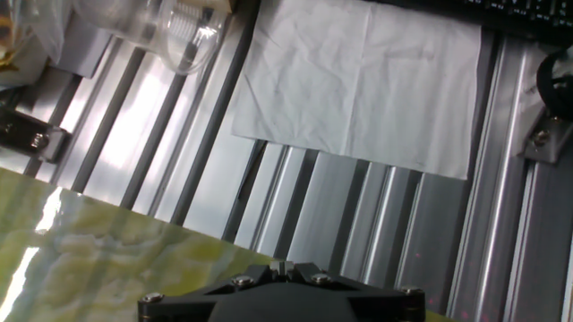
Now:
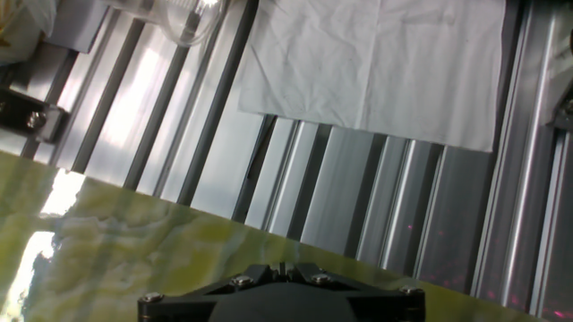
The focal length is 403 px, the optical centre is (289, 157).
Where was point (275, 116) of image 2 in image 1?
[265, 141]
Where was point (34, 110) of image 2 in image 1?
[38, 131]
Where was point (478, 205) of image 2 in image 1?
[453, 229]
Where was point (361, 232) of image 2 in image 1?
[343, 252]
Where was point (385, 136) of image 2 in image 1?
[367, 162]
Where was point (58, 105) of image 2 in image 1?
[61, 126]
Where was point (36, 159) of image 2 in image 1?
[38, 178]
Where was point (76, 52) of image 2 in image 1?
[80, 77]
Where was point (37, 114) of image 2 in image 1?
[40, 135]
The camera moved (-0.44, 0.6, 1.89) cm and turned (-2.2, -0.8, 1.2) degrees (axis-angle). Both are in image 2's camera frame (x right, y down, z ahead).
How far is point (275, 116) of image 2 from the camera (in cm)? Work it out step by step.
Match in image 1: (265, 141)
Lens distortion: small
Without the rotation = (265, 141) rotated by (2.2, 0.8, -1.2) degrees = (270, 126)
Shift in y = 126 − 116 = 10 px
Pixels from centre = 126 − 157 = -31 px
Depth = (focal length × move down − pixels from centre × move ahead) ÷ shift = (403 × 0.6 − (-31) × 1.89) ÷ 10 = (241.8 − (-58.59)) ÷ 10 = 300.39 ÷ 10 = 30.0 cm
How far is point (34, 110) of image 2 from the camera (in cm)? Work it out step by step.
Match in image 1: (38, 131)
Lens distortion: small
Without the rotation = (38, 131) rotated by (2.2, 0.8, -1.2) degrees = (44, 121)
Shift in y = 121 − 110 = 11 px
Pixels from centre = 121 − 157 = -36 px
Depth = (focal length × move down − pixels from centre × move ahead) ÷ shift = (403 × 0.6 − (-36) × 1.89) ÷ 11 = (241.8 − (-68.04)) ÷ 11 = 309.84 ÷ 11 = 28.2 cm
